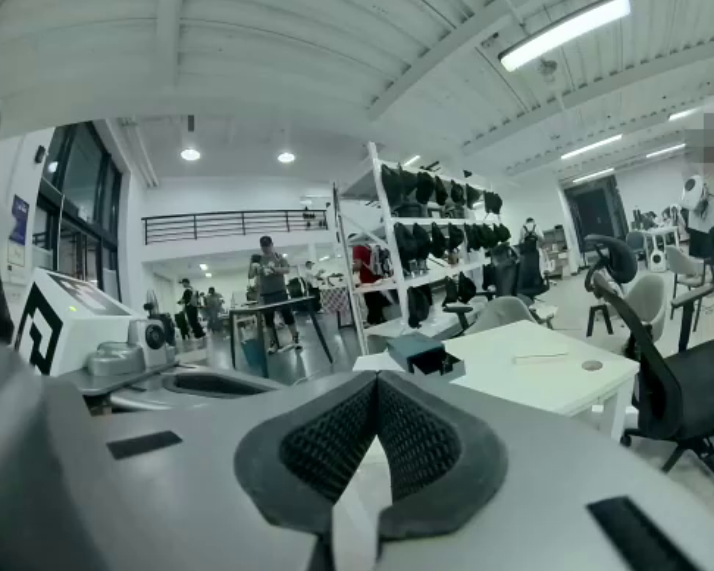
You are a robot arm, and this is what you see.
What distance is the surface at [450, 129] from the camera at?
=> Close to 103.1 inches.
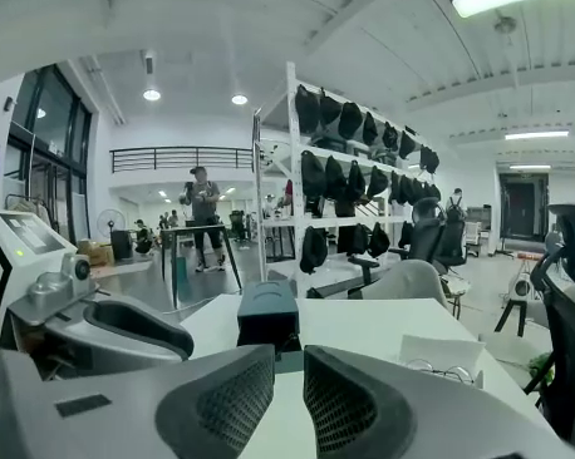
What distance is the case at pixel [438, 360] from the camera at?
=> Close to 10.6 inches.
